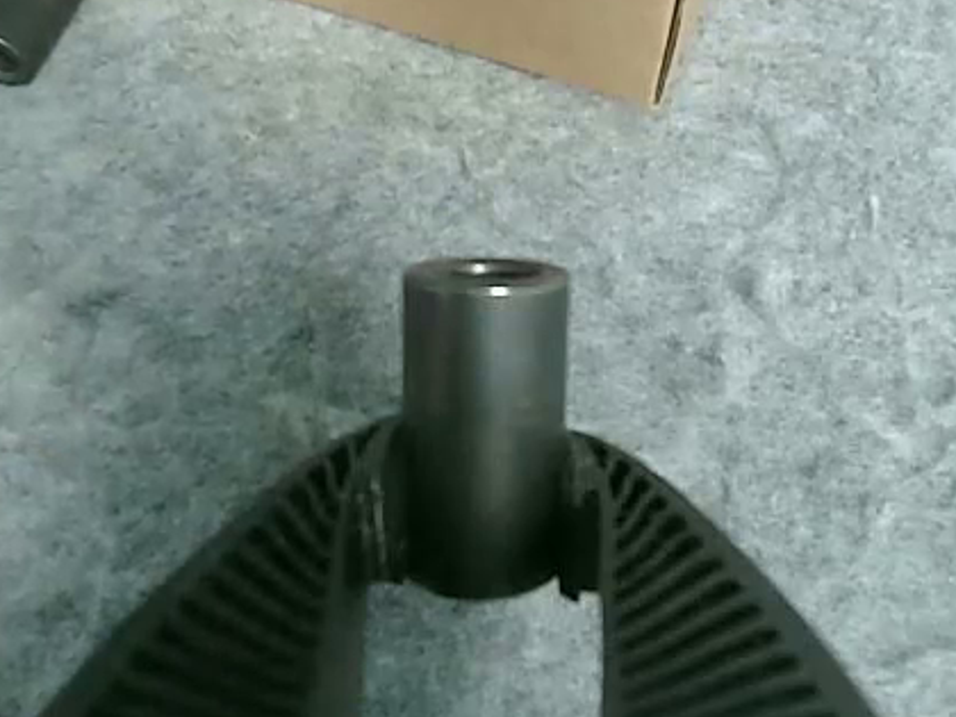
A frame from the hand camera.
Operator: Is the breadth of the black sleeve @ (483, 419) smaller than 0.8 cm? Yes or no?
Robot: no
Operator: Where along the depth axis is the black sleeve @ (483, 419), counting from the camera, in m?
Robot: Approximately 0.112 m.
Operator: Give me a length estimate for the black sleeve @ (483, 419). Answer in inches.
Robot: Probably 1.5 in.
